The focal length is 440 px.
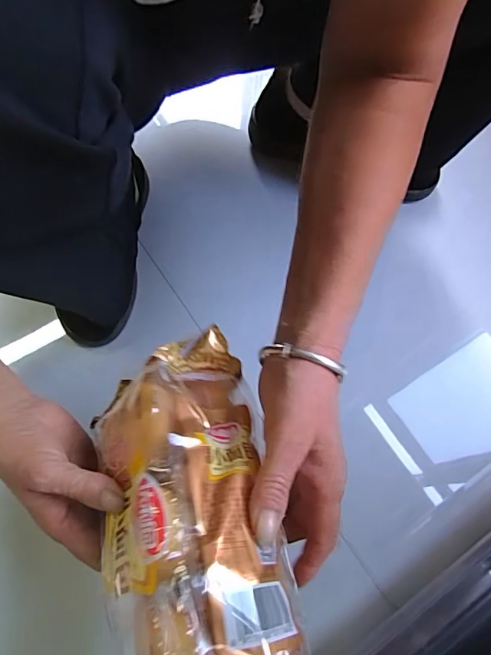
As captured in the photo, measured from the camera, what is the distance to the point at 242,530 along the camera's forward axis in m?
0.238

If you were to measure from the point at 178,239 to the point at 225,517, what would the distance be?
43.4 centimetres

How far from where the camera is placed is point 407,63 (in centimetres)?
31.5

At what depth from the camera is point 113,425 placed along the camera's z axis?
291 millimetres

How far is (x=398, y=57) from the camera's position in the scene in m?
0.313

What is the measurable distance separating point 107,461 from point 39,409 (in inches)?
2.76

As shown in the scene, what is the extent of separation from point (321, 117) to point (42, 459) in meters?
0.315

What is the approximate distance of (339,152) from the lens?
33.1 cm

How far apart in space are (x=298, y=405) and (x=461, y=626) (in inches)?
10.50

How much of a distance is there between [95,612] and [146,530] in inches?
9.91

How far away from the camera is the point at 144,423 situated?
274mm

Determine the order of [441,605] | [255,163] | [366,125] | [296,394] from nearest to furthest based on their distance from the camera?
[296,394], [366,125], [441,605], [255,163]

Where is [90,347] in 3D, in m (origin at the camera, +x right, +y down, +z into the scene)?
(-0.185, 0.026, 0.518)

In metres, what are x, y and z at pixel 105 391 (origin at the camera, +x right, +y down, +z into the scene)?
(-0.165, 0.076, 0.503)

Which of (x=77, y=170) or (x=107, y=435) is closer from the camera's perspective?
(x=77, y=170)

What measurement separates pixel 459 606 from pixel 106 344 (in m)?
0.450

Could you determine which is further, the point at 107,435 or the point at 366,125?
the point at 366,125

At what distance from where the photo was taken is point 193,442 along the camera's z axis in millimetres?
262

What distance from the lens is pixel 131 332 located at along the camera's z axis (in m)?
0.538

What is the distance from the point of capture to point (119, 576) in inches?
9.43

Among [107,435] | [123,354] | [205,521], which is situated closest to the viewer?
[205,521]

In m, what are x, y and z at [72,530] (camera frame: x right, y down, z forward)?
(-0.123, 0.144, 0.289)
